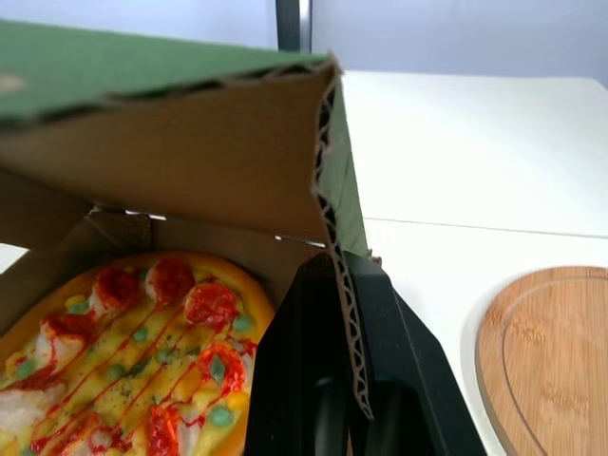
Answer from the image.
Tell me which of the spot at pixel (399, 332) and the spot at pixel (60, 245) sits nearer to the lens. spot at pixel (399, 332)
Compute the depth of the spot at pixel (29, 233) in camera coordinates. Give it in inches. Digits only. 8.3
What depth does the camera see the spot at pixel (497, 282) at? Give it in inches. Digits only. 10.7
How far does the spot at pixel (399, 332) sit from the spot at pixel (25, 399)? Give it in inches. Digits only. 8.5
